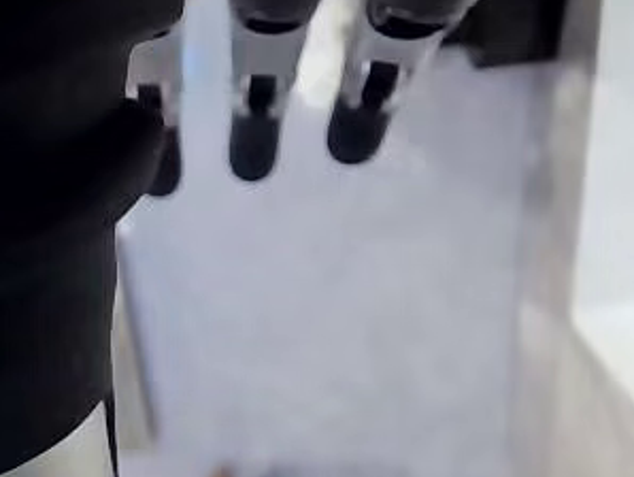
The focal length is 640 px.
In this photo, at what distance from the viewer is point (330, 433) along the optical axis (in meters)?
0.547

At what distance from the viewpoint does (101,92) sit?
60mm

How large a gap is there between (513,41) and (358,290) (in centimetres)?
20.4

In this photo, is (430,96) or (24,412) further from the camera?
(430,96)

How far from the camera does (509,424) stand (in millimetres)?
528

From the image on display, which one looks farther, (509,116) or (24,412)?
(509,116)

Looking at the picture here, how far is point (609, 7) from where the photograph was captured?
0.310 metres

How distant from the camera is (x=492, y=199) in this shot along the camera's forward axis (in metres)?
0.460

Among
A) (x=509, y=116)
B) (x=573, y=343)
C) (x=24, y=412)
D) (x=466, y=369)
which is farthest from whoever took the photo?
(x=466, y=369)

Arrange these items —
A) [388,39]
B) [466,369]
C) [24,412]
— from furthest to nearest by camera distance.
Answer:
[466,369] > [388,39] > [24,412]

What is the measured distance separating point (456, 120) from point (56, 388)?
1.307 ft

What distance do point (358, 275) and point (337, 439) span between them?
153 mm

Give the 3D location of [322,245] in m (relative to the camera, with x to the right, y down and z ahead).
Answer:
(0.002, 0.006, 0.481)

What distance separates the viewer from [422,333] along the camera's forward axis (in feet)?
1.661

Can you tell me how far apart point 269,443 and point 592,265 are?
312 millimetres

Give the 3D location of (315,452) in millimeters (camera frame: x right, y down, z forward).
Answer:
(-3, 182, 556)

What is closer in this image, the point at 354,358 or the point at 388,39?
the point at 388,39

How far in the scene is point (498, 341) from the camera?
1.657ft

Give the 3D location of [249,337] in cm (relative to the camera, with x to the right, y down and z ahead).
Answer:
(-5.5, 8.0, 51.5)

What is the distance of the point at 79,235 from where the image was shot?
0.212ft

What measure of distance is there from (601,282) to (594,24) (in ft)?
0.420

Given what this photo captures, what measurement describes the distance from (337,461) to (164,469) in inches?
6.12

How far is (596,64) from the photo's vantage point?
0.320 meters
